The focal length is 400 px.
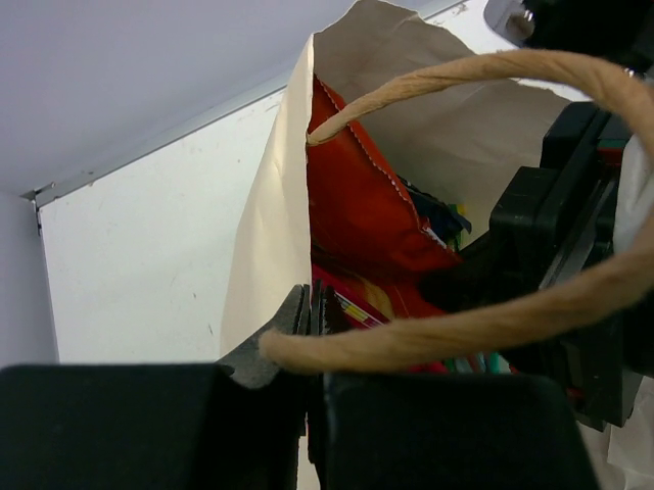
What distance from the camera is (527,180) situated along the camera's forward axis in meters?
0.11

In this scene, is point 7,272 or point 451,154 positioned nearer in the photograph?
point 451,154

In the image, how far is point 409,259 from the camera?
21.1 centimetres

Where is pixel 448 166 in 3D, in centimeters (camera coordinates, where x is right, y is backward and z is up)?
(7.5, -26.1, 5.3)

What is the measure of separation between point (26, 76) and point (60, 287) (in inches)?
10.56

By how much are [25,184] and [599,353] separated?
73.5 centimetres

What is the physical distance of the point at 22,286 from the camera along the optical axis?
54.6 centimetres

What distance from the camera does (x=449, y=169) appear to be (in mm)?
262

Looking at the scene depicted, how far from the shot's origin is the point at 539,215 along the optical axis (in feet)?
0.35

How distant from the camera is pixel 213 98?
0.56 meters

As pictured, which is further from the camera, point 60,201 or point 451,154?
point 60,201

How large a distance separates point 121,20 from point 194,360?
386mm

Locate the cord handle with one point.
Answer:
(450,332)

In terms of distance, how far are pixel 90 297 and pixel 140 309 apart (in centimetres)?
8.2

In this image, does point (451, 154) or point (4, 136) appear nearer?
point (451, 154)

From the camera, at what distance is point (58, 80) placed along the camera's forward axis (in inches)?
18.11

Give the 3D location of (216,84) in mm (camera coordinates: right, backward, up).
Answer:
(-162, -544, 226)

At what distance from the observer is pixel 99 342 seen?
0.51 meters
